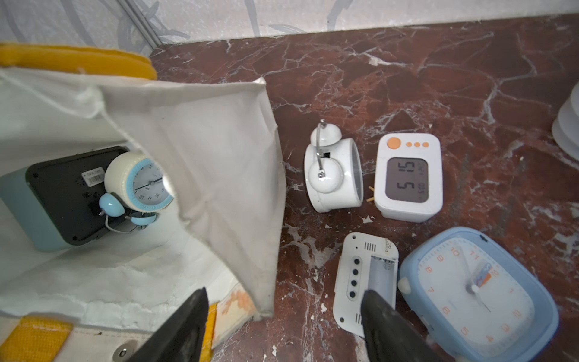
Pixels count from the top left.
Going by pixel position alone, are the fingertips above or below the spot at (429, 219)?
Below.

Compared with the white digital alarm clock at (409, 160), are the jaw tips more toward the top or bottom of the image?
Bottom.

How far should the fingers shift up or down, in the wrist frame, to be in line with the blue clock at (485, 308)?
Down: 7.7 cm.

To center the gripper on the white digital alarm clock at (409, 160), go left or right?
Right.

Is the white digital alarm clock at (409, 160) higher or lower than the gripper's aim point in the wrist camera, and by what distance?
Up: 0.1 cm.

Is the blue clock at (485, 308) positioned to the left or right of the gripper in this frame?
Right.

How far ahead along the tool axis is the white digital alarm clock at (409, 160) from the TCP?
Approx. 16.6 cm.

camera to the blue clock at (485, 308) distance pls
Approx. 17.1 cm.

